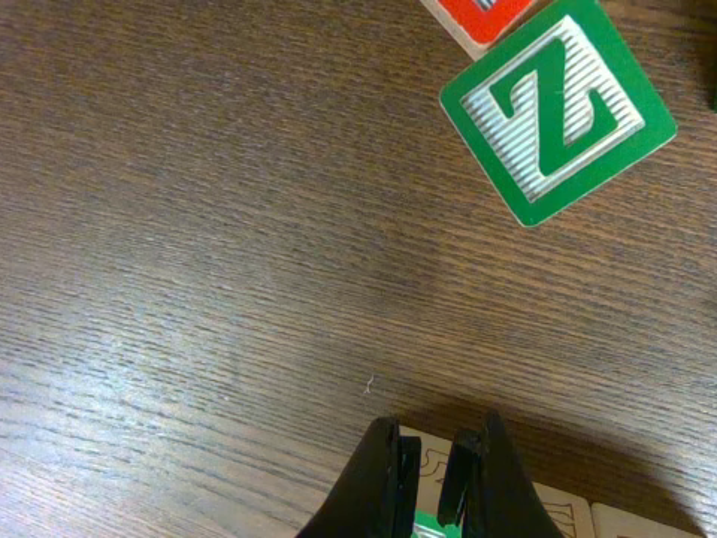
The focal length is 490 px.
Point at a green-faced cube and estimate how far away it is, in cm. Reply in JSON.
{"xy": [553, 105], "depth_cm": 8.3}
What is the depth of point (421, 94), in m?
0.12
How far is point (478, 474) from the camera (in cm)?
6.9
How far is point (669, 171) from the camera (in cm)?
10.8
